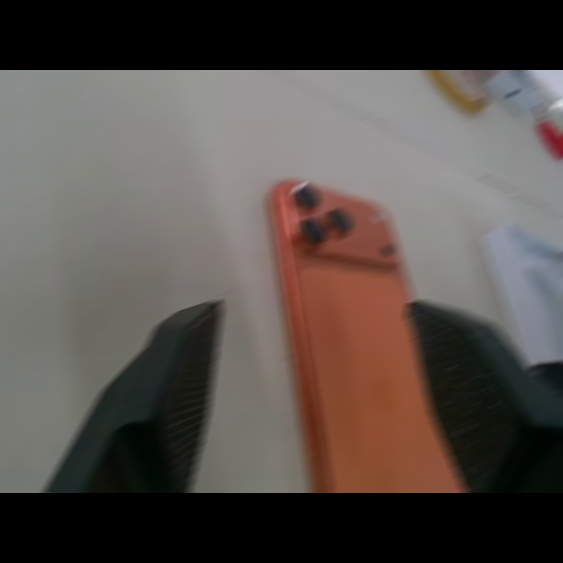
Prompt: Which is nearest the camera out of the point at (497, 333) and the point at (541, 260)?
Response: It looks like the point at (497, 333) is nearer.

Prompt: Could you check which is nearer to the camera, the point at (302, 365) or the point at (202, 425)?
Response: It looks like the point at (202, 425) is nearer.

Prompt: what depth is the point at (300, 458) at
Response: 13.1 centimetres.

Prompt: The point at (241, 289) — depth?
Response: Its depth is about 15.2 centimetres.

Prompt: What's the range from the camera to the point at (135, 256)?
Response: The camera is 13.5 centimetres from the point at (135, 256).

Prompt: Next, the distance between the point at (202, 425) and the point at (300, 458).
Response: approx 6.2 centimetres

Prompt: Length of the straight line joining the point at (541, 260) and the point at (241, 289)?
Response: Straight line: 30.7 centimetres.

